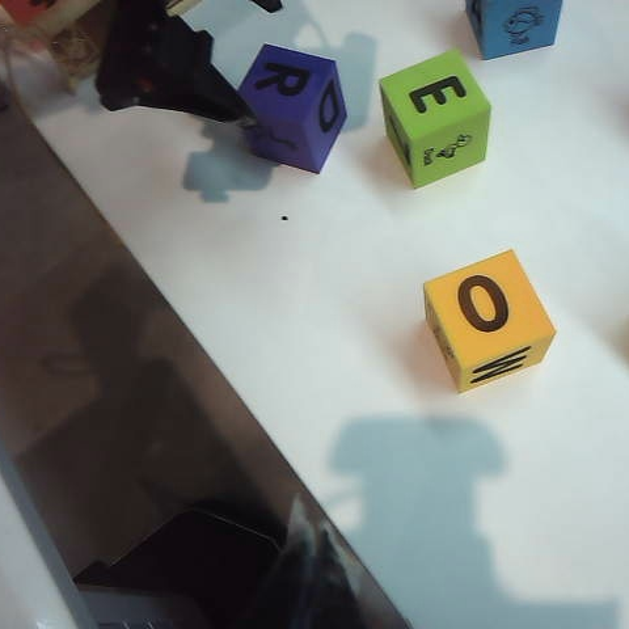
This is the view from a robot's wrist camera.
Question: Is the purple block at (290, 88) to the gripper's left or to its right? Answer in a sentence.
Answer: For alignment with the purple block at (290, 88), the direction of travel is left.

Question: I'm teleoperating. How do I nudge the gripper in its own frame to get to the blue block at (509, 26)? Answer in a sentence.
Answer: In the end effector's own frame, reaching the blue block at (509, 26) takes a move of 92 mm to the right, 37 mm up and 369 mm forward.

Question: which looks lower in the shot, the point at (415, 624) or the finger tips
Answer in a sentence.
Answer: In the shot, the point at (415, 624) appears lower than the finger tips.

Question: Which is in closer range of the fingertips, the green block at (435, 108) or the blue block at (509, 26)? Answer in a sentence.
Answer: Between the blue block at (509, 26) and the green block at (435, 108), the end-of-arm tool is nearest to the green block.

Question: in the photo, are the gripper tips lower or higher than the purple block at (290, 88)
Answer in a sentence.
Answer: In the photo, the gripper tips appear lower than the purple block at (290, 88).

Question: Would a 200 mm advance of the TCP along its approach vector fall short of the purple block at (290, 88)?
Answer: yes

